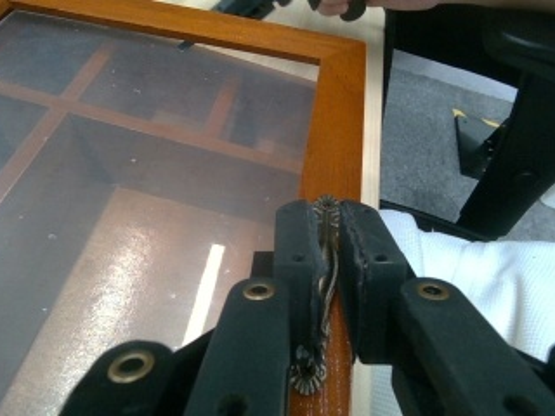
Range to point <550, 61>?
0.284 meters

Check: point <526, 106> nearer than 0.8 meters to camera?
yes

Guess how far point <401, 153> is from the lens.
1.242 meters

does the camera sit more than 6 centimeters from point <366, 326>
yes

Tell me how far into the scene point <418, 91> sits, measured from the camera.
1.458 meters

